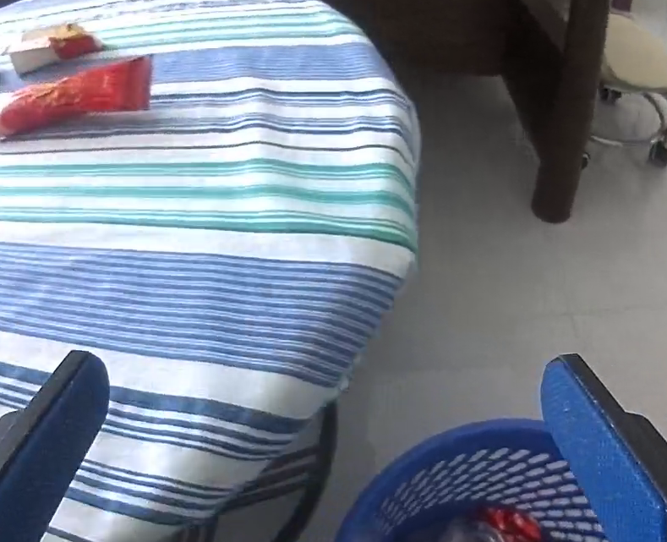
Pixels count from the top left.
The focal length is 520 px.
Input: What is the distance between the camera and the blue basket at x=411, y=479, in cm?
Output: ~36.9 cm.
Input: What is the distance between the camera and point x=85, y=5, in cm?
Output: ~46.0 cm.
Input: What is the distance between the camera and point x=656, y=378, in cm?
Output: ~63.7 cm.
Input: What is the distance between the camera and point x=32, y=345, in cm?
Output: ~19.1 cm.
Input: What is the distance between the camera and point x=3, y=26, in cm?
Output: ~45.6 cm.
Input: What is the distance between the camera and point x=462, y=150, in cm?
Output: ~95.6 cm.
